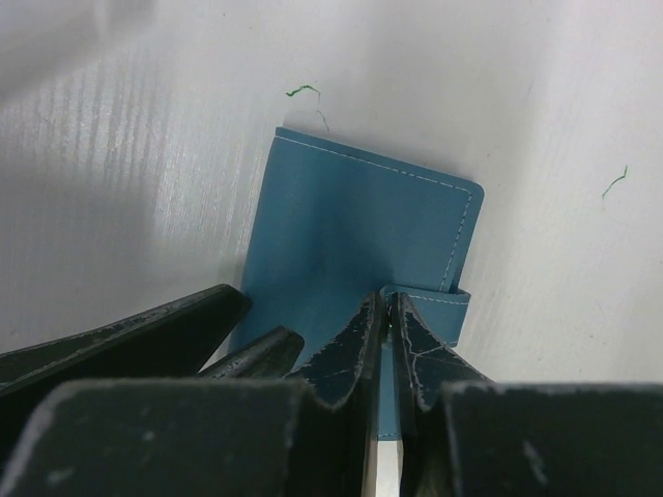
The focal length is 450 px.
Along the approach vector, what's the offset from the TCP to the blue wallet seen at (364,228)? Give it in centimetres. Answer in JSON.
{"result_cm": 2.4}
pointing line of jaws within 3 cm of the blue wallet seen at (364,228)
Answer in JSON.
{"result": true}
